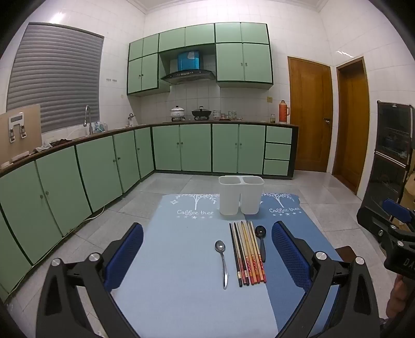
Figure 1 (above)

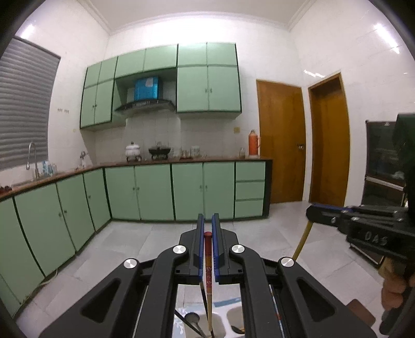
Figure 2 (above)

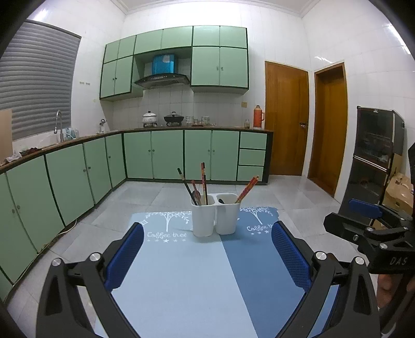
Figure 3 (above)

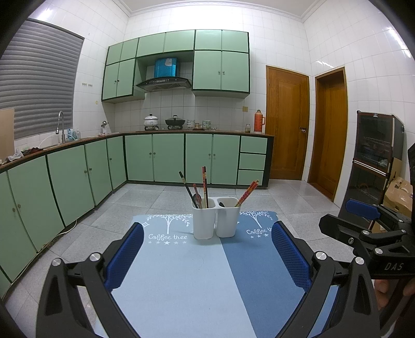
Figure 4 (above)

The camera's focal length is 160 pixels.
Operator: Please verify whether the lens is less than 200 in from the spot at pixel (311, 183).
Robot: Yep.
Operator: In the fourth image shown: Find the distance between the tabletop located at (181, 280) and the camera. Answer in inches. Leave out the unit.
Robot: 13.1
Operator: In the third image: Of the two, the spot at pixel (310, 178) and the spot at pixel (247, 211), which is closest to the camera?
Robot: spot at pixel (247, 211)
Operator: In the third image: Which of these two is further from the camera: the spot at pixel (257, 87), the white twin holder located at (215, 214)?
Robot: spot at pixel (257, 87)
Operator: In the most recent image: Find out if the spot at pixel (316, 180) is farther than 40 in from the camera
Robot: Yep.
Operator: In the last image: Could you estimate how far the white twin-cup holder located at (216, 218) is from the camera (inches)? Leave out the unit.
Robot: 19.1
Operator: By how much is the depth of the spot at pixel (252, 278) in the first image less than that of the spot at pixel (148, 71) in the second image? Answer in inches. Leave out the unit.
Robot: 53.0
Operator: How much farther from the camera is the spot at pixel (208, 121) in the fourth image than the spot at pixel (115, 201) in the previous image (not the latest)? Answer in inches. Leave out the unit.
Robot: 15.8
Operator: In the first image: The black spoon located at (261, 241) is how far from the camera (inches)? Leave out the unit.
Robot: 15.9
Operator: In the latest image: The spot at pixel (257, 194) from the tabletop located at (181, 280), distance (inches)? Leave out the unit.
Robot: 75.1
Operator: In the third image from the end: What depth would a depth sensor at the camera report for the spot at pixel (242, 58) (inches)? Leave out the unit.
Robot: 79.3
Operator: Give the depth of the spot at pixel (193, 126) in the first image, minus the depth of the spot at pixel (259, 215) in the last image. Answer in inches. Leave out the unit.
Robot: 58.3
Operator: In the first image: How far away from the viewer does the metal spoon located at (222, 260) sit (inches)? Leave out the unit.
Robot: 14.0
